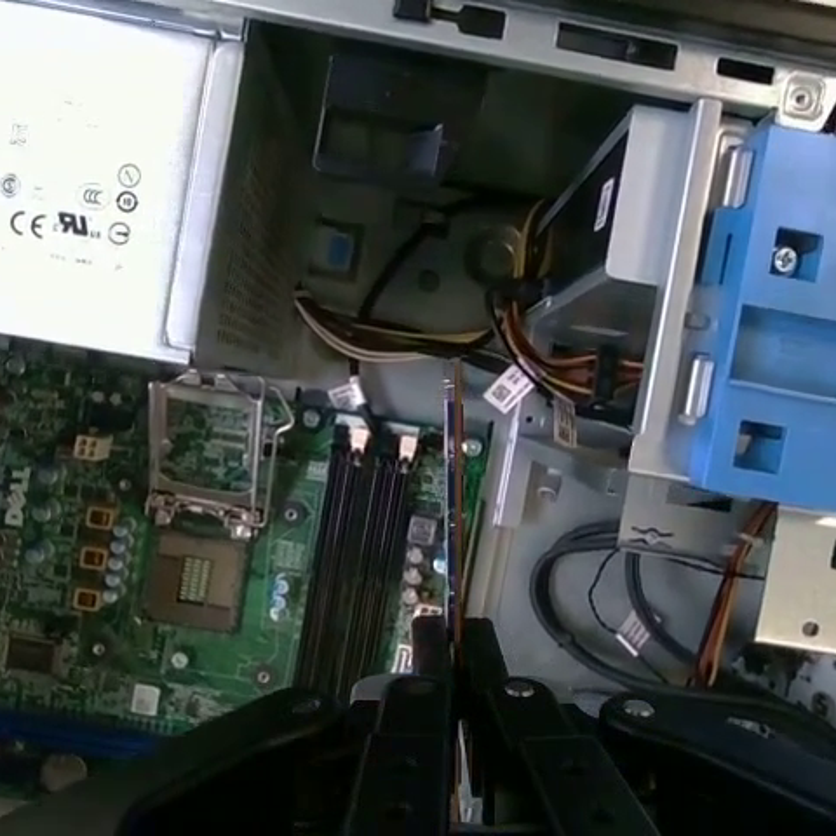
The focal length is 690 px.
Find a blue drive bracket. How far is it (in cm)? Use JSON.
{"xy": [798, 312], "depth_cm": 15.1}
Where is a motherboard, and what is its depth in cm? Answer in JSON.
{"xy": [140, 549], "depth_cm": 30.4}
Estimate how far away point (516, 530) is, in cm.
32.2
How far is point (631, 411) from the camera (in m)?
0.299
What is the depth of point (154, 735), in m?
0.308
